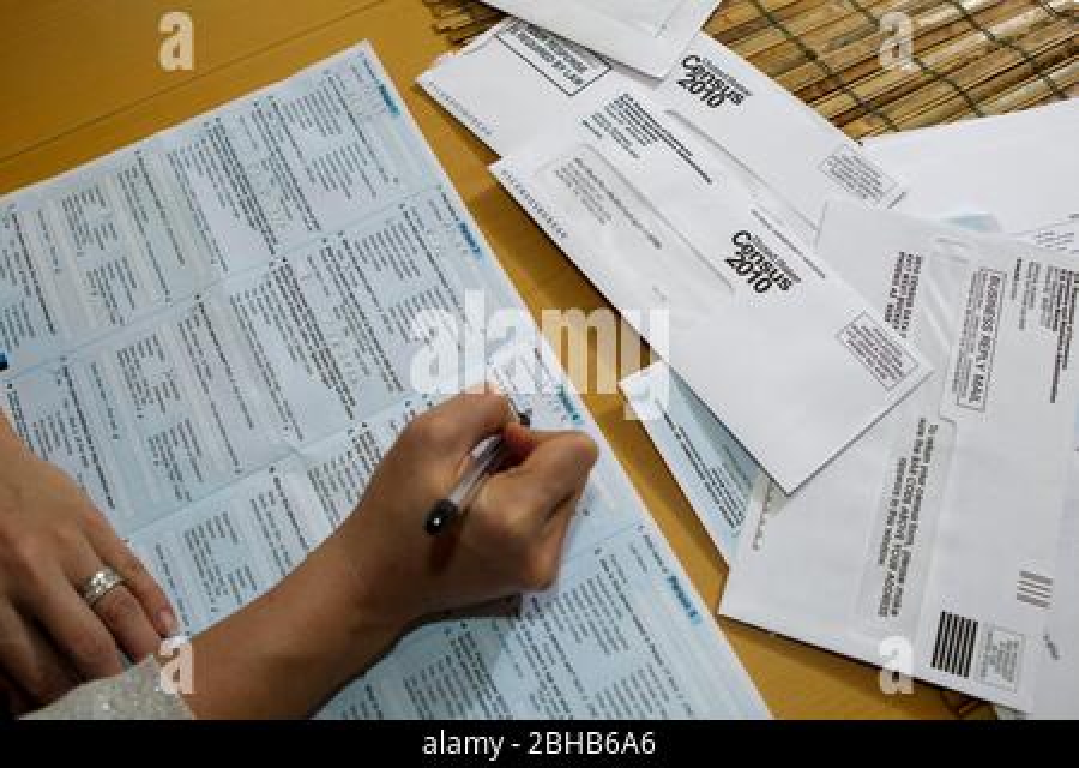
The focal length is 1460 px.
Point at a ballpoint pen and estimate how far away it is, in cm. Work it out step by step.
Location: (471, 481)
Edge pixels: (430, 534), (528, 414)
Size in the image = √((528 - 430)² + (534 - 414)²) = 155 px
Physical size ≈ 8.1 cm
Depth = focal length × physical size / size in the image = 1460 × 8.1 / 155 = 76.3 cm
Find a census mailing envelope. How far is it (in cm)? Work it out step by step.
Location: (694, 97)
Edge pixels: (444, 58), (900, 188)
Size in the image = √((900 - 444)² + (188 - 58)²) = 474 px
Physical size ≈ 30.4 cm
Depth = focal length × physical size / size in the image = 1460 × 30.4 / 474 = 93.6 cm
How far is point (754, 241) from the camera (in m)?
0.88
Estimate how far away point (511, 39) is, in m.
0.97
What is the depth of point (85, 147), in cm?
96.0
